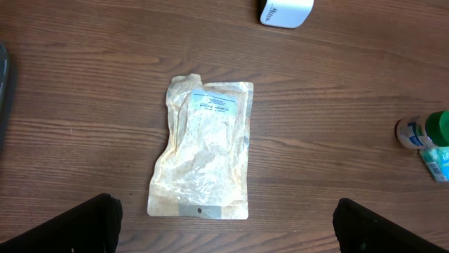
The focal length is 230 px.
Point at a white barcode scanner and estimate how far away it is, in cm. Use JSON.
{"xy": [284, 14], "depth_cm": 41.8}
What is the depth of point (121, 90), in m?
0.366
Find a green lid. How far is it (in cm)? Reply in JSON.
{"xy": [437, 122], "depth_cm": 41.1}
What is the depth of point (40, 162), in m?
0.324
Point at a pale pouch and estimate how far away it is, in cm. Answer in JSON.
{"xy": [198, 180], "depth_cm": 34.6}
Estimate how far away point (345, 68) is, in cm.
47.9
